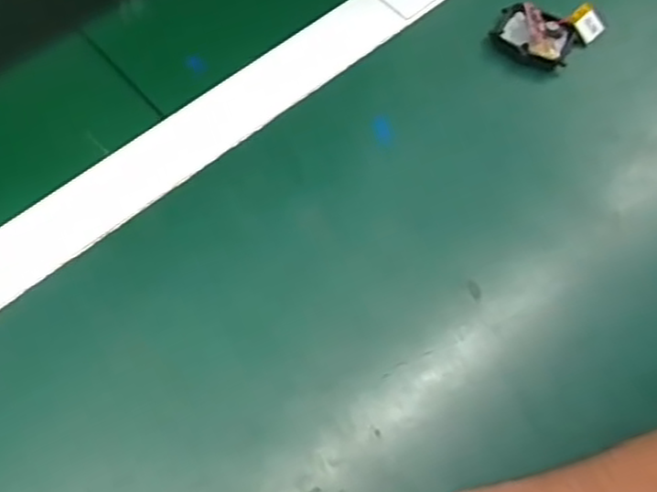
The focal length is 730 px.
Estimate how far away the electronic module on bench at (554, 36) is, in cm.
45.5
